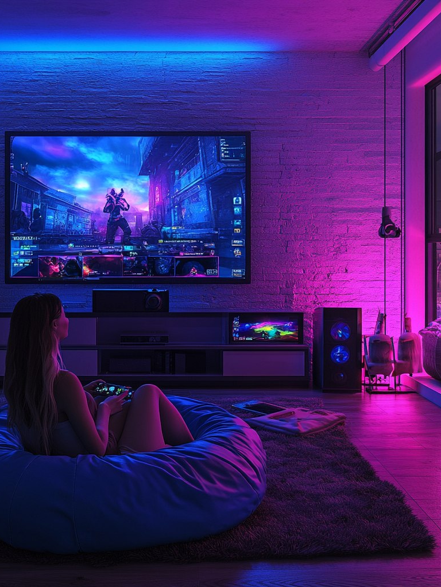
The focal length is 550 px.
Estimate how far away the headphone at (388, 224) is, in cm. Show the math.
Edge pixels: (389, 206), (389, 238)
Actual size parallel to the image plane ≈ 27.2 cm
Size in pixels = 238 − 206 = 32 px
Distance from the camera = focal length × actual size / size in pixels = 550 × 27.2 / 32 = 467.5 cm
